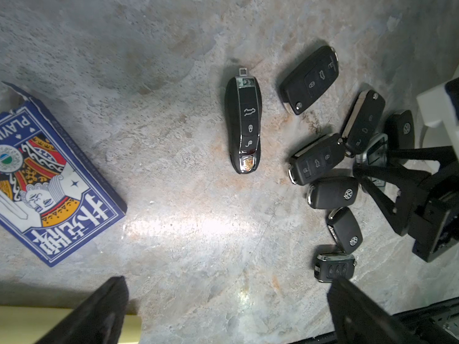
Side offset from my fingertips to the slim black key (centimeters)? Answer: 1.4cm right
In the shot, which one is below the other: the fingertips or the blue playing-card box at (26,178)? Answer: The fingertips
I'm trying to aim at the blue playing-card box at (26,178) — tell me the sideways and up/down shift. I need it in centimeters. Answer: 12.2cm left, 2.6cm up
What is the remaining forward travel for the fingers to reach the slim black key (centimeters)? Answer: 10.3cm
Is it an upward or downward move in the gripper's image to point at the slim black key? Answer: Up
